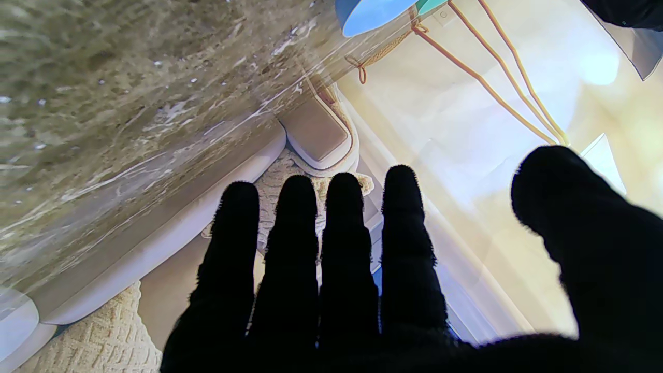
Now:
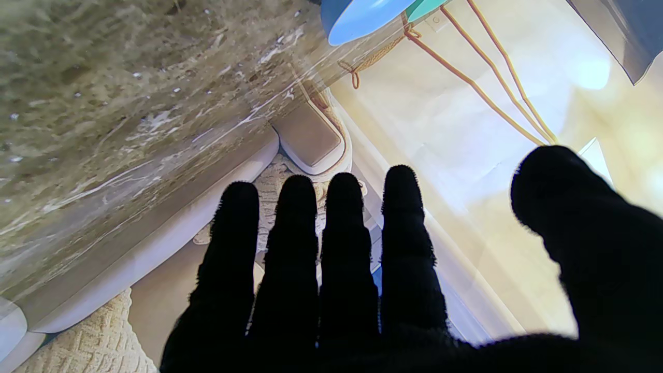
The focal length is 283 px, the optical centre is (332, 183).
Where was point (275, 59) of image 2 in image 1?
[287, 51]
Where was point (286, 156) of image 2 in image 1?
[293, 151]
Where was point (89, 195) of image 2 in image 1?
[104, 186]
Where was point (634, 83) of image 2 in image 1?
[643, 78]
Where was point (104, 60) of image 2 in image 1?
[129, 47]
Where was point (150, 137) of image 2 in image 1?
[165, 128]
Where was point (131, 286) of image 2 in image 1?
[141, 279]
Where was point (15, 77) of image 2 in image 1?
[46, 62]
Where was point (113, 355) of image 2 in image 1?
[123, 346]
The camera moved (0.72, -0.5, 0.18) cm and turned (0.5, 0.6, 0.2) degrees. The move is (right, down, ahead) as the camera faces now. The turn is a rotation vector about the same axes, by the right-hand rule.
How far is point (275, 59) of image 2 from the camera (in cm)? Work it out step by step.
In image 1: (287, 51)
Lens distortion: small
Without the rotation = (287, 51) rotated by (-0.5, -0.6, -0.2) degrees = (284, 54)
Disparity in x = 284 - 275 = 9 px, too small to triangulate
Depth ≈ 22.6 cm
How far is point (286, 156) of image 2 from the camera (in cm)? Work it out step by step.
In image 1: (293, 151)
Lens distortion: small
Without the rotation = (293, 151) rotated by (-0.5, -0.6, -0.2) degrees = (290, 154)
Disparity in x = 290 - 286 = 4 px, too small to triangulate
Depth ≈ 52.8 cm
